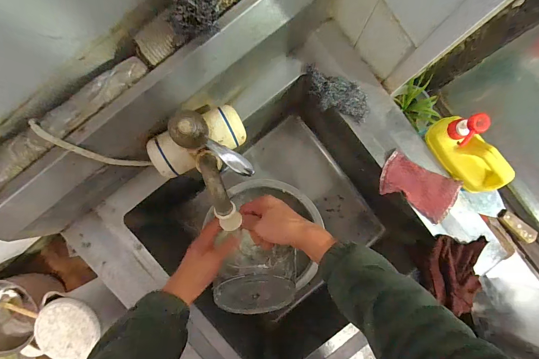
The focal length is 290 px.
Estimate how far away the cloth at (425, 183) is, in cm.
52.2
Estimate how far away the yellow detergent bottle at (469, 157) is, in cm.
46.9
